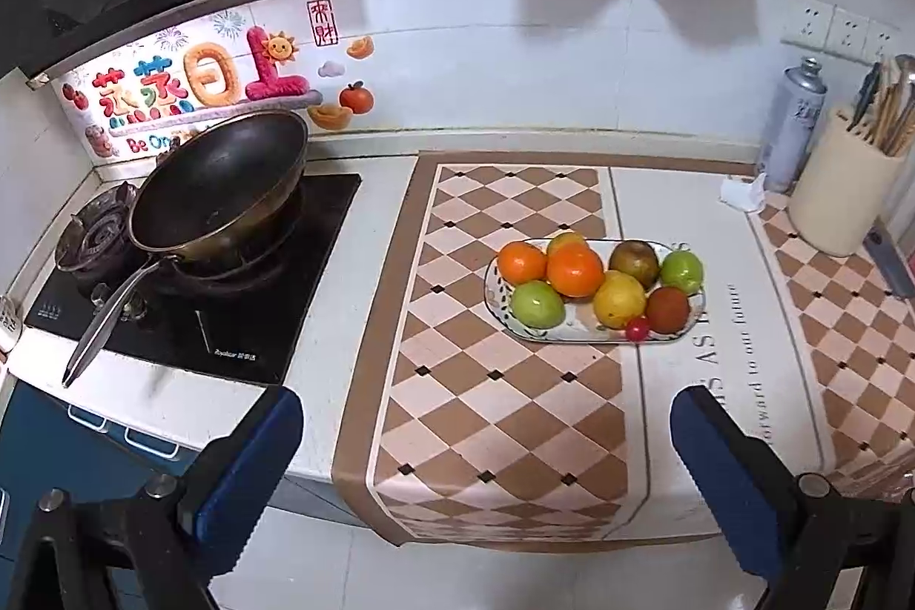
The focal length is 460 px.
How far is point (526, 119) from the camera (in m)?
0.745
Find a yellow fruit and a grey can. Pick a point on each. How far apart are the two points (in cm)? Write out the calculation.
Yellow fruit: pixel (618, 302), depth ≈ 48.5 cm
Grey can: pixel (798, 101), depth ≈ 55.7 cm
Difference across the image ≈ 45.2 cm
Depth difference = 55.7 − 48.5 = 7.2 cm
Straight-line distance = √(difference across the image² + depth difference²) = √(45.2² + 7.2²) = 45.8 cm
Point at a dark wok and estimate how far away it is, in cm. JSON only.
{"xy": [218, 188], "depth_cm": 65.4}
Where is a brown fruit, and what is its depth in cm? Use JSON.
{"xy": [666, 308], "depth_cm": 48.1}
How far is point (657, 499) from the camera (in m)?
0.400
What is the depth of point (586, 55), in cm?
64.2
